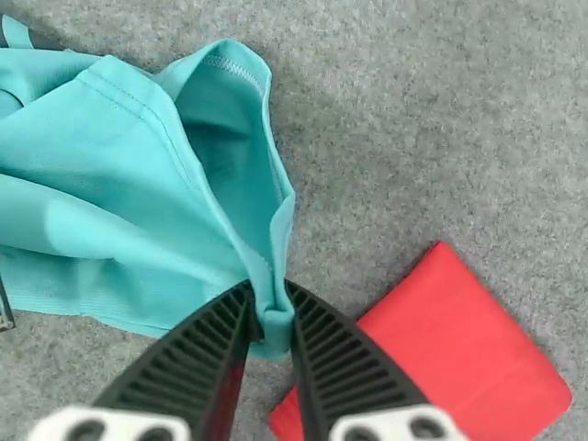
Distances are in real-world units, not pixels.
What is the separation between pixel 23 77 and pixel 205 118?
0.285 ft

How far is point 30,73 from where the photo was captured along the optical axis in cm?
20.0

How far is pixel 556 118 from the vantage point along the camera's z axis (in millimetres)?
309

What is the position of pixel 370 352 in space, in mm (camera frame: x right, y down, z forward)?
(16, 31, 97)

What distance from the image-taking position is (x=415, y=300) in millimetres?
276

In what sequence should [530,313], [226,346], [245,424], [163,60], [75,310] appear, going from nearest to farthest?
[226,346] → [75,310] → [163,60] → [245,424] → [530,313]

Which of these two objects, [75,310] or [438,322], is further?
[438,322]

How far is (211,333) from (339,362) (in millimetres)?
33

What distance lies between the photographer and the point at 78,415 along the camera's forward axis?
0.236 ft

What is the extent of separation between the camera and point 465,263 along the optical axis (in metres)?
0.30

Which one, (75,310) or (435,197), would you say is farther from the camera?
(435,197)

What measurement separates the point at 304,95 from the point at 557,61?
19.5 centimetres

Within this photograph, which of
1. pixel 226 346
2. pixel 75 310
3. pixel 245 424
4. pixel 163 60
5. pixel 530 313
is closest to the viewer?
pixel 226 346

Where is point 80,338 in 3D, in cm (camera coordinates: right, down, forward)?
(-13.3, 7.0, 24.8)

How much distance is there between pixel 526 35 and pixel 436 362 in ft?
0.79

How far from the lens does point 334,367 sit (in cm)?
9.3

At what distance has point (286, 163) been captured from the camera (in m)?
0.27

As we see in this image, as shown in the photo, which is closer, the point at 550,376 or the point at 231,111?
the point at 231,111

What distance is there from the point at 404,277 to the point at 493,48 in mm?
174

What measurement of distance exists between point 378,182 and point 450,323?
0.11m

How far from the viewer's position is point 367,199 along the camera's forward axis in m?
0.28

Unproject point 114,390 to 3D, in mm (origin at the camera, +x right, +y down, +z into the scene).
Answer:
(-37, 33, 82)

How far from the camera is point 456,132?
29.3cm
